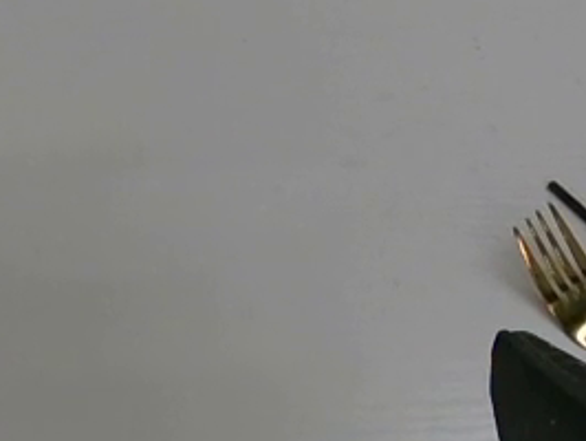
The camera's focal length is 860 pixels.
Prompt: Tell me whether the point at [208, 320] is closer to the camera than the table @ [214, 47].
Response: yes

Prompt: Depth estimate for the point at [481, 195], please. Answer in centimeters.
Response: 34.8

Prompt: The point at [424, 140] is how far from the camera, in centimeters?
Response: 36.0

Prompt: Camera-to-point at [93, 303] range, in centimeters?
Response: 33.1

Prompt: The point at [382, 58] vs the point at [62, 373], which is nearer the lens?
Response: point at [62, 373]

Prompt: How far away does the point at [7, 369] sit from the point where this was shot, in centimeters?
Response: 31.9

